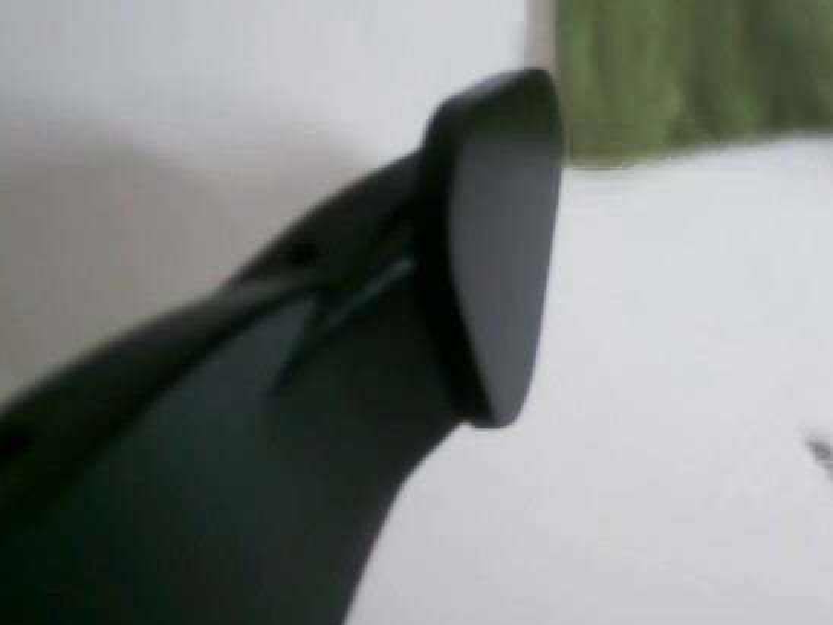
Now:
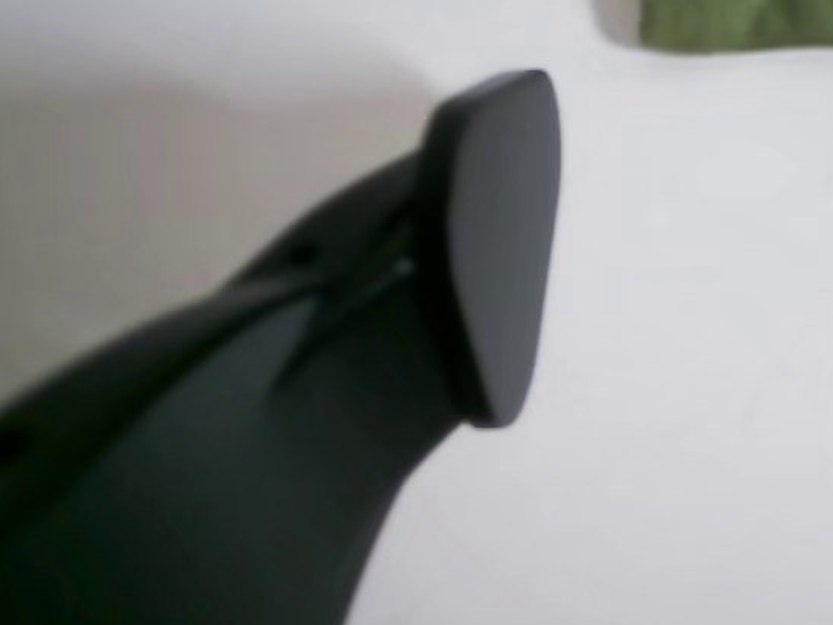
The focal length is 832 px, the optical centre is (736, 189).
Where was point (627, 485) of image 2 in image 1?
[587, 587]
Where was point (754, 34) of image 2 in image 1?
[672, 140]
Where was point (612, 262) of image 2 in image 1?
[557, 371]
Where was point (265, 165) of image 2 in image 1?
hidden
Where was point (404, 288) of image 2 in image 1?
on the gripper
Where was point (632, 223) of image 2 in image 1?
[573, 332]
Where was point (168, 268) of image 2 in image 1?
hidden
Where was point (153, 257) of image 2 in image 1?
hidden
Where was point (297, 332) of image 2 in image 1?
on the gripper
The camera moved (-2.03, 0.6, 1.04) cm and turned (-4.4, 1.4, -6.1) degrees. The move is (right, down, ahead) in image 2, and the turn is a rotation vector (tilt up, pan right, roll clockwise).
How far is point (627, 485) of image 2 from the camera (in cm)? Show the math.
In image 1: (587, 587)
Lens distortion: small
Corrected for the turn = (587, 587) rotated by (4.4, -1.4, 6.1) degrees = (534, 495)
Parallax in x = 534 - 627 = -93 px
Pixels from centre = 534 - 736 = -202 px
Depth = (focal length * move right - pixels from centre * move ahead) / parallax = (832 * (-2.03) - (-202) * 1.04) / (-93) = (-1688.96 - (-210.08)) / (-93) = -1478.88 / (-93) = 15.9 cm
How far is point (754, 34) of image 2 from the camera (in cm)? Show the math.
In image 1: (672, 140)
Lens distortion: small
Corrected for the turn = (672, 140) rotated by (4.4, -1.4, 6.1) degrees = (660, 68)
Parallax in x = 660 - 754 = -94 px
Pixels from centre = 660 - 736 = -76 px
Depth = (focal length * move right - pixels from centre * move ahead) / parallax = (832 * (-2.03) - (-76) * 1.04) / (-94) = (-1688.96 - (-79.04)) / (-94) = -1609.92 / (-94) = 17.1 cm
